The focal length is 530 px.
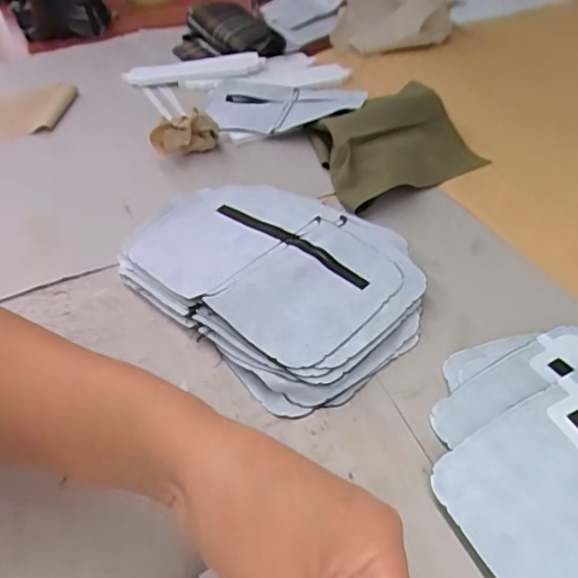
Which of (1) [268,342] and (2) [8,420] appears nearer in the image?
(2) [8,420]

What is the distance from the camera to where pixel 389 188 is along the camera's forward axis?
1.571 ft

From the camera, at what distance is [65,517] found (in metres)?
0.29

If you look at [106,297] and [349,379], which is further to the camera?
[106,297]

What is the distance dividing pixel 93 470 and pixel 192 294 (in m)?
0.17

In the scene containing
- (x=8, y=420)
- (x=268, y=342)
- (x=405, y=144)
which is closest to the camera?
(x=8, y=420)

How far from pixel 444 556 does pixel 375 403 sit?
9.8 centimetres

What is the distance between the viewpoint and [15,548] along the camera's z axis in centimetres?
27.9

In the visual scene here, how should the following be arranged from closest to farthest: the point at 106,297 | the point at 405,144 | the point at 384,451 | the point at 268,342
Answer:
1. the point at 384,451
2. the point at 268,342
3. the point at 106,297
4. the point at 405,144

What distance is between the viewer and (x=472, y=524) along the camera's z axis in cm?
27.6

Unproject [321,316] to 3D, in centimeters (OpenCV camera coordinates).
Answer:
(2.3, 1.9, 37.2)

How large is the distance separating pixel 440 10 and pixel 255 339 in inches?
23.61

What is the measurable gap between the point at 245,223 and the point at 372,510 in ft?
1.01

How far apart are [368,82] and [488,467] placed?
0.60 metres

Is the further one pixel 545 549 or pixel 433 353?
pixel 433 353

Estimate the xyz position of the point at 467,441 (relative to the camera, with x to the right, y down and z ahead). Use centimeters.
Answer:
(10.3, 8.8, 30.8)

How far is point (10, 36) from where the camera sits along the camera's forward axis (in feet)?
3.06

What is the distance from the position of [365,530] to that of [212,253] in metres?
0.27

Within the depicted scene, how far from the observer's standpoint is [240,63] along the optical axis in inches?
28.38

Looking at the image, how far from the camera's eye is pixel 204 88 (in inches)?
27.57

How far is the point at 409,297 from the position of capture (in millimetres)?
390

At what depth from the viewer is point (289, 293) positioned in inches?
14.97

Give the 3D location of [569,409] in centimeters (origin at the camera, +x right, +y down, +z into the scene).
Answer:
(15.9, 6.8, 30.3)
